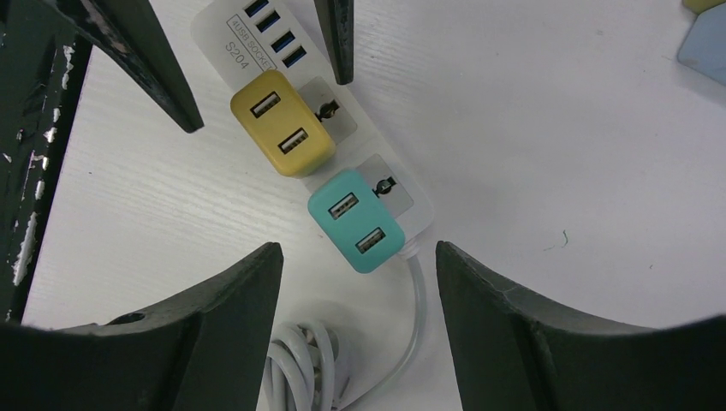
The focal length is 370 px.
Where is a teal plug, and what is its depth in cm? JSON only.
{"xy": [346, 209], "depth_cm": 15.0}
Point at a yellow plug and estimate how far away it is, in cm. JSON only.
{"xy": [276, 117], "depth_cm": 14.6}
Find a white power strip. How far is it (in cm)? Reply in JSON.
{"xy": [230, 38], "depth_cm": 18.6}
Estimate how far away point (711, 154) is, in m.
0.227
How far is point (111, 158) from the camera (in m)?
0.220
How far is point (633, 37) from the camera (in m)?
0.219
